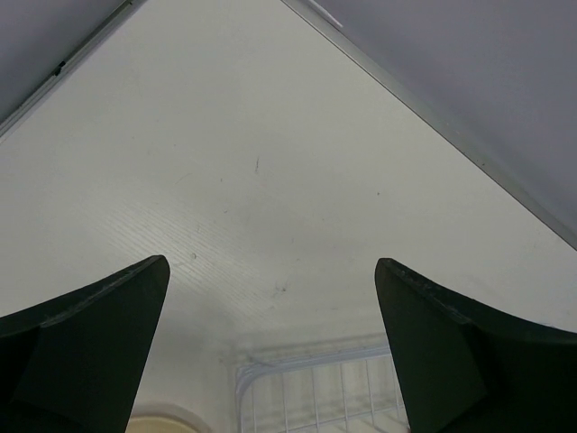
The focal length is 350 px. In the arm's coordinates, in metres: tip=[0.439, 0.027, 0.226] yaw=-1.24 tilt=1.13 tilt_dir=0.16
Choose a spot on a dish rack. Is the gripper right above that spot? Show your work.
Dish rack: pixel (316, 397)
Going straight down, the gripper lands at: (205, 283)
Offset right in the picture ≈ 0.114 m
Offset up in the picture ≈ -0.111 m
Picture right, in the arm's axes = (cos(yaw), sin(yaw)) = (cos(-1.24), sin(-1.24)) = (0.325, -0.946)
Picture up, in the arm's axes = (-sin(yaw), cos(yaw)) = (0.946, 0.325)
Move = offset right × picture right + offset up × picture up = 0.114 × (0.325, -0.946) + (-0.111) × (0.946, 0.325) = (-0.068, -0.144) m
Goal = tip + move = (0.439, 0.027) + (-0.068, -0.144) = (0.371, -0.117) m
Distance to move = √((-0.068)² + (-0.144)²) = 0.159 m
Lined up (within 0.02 m)? 0.159 ≥ 0.02, so no
